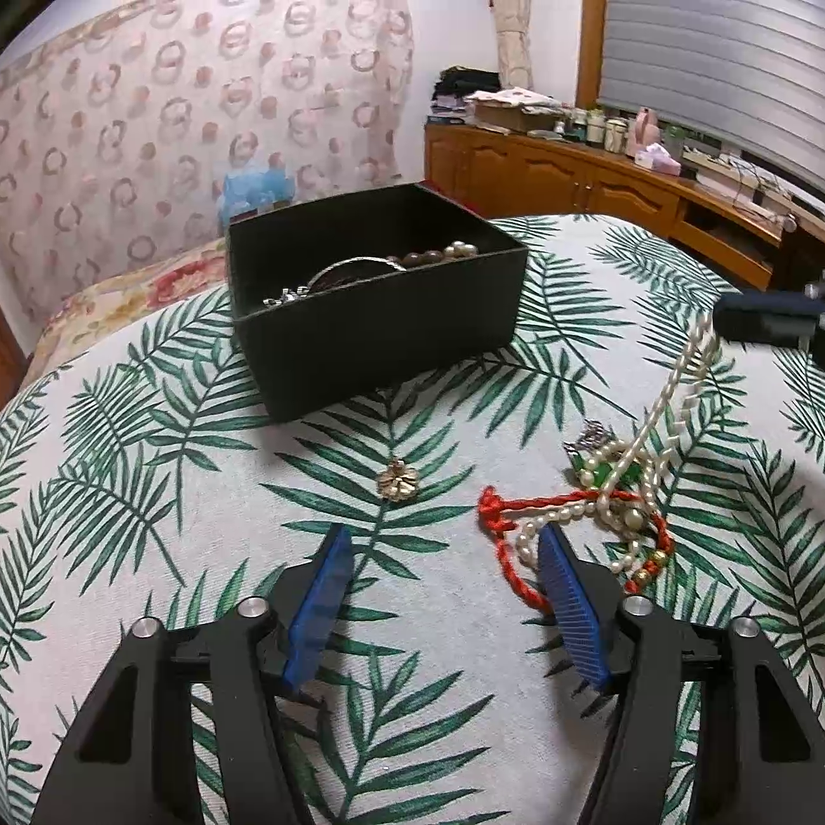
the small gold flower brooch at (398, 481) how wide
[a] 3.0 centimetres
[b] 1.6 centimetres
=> [b]
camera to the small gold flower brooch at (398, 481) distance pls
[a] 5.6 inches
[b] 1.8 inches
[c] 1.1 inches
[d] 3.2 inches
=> [a]
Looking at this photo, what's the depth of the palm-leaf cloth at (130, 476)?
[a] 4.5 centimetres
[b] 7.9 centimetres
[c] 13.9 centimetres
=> [c]
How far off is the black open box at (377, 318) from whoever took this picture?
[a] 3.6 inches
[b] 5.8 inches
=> [b]
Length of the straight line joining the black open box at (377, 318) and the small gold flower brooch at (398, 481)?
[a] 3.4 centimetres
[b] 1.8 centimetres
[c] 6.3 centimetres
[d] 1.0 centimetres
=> [c]
